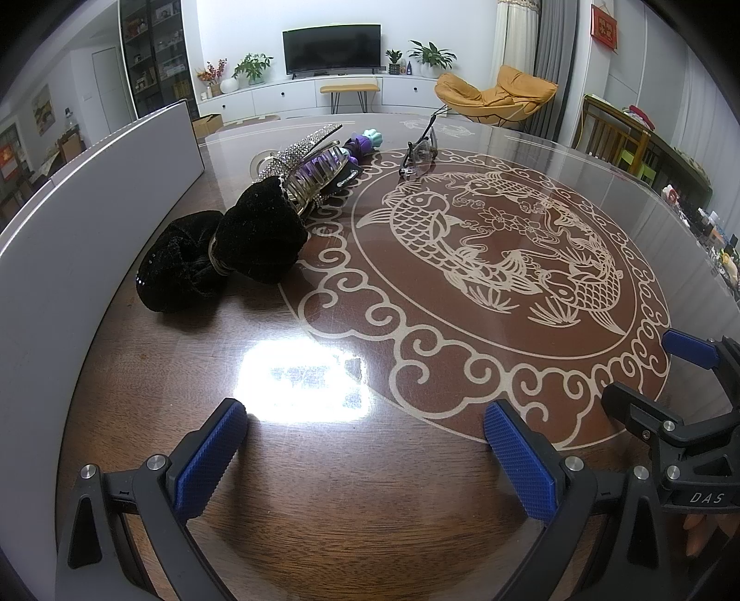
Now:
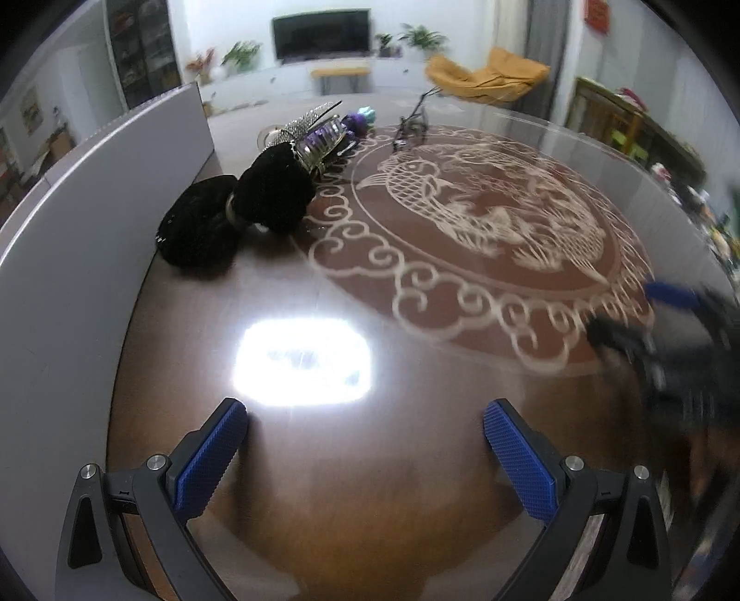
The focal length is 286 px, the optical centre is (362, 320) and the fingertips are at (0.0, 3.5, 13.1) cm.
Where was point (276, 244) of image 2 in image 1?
[264, 295]
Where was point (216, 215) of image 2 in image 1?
[198, 258]
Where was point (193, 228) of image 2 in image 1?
[174, 272]
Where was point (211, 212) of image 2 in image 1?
[193, 255]
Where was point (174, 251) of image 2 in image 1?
[154, 296]
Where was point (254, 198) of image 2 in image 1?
[237, 242]
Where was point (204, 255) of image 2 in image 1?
[186, 303]
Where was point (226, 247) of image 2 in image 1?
[209, 296]
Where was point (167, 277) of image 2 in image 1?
[146, 324]
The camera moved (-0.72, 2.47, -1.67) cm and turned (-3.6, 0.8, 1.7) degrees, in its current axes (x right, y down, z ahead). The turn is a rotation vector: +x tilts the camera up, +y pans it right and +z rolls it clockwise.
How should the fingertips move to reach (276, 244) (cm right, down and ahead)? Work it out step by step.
Match in image 1: (264, 295)
Lens distortion: too large to triangulate
Estimated depth: about 16.8 cm
Right of the camera: about -5.3 cm
Down from the camera: about -4.8 cm
Offset = (right, down, depth) - fingertips = (-5.3, -4.8, 16.8) - (0.0, 3.5, 13.1) = (-5.3, -8.3, 3.7) cm
Between the fingers? no
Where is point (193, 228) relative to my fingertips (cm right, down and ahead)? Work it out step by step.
Match in image 1: (174, 272)
Lens distortion: too large to triangulate
Estimated depth: about 14.7 cm
Right of the camera: about -10.4 cm
Down from the camera: about -5.7 cm
Offset = (right, down, depth) - fingertips = (-10.4, -5.7, 14.7) - (0.0, 3.5, 13.1) = (-10.4, -9.2, 1.6) cm
Between the fingers? no
